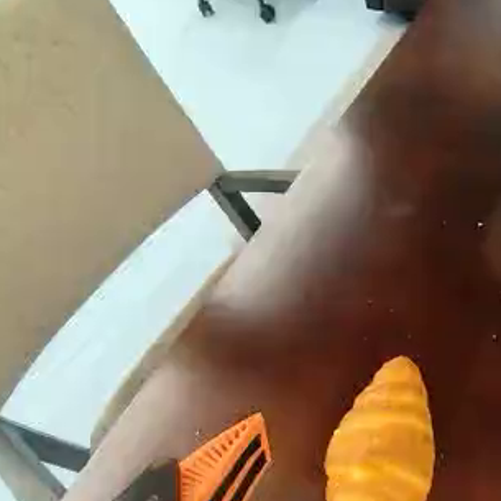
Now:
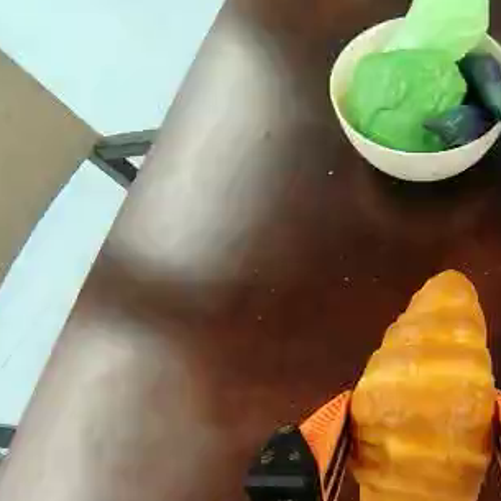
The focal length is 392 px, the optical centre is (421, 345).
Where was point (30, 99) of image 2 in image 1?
[175, 123]
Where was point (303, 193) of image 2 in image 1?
[449, 239]
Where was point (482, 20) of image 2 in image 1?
out of view
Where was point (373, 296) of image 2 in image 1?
out of view
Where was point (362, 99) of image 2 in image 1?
out of view
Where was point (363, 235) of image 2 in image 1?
out of view
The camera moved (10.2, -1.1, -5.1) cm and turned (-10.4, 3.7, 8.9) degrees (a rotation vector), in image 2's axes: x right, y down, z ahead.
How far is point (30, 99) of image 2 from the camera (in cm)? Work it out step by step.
In image 1: (175, 123)
Lens distortion: too large to triangulate
Depth by eye ≈ 52.5 cm
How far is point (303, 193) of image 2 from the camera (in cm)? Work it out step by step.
In image 1: (449, 239)
Lens distortion: small
Corrected for the turn = (449, 239) rotated by (10.4, -3.7, -8.9) degrees = (401, 157)
Disparity in x = 401 - 303 = 98 px
Pixels from centre = 401 - 421 = -20 px
Depth = (focal length × move right - pixels from centre × move ahead) / disparity = (392 × 10.2 - (-20) × (-5.1)) / 98 = (3998.4 - 102) / 98 = 3896.4 / 98 = 39.8 cm
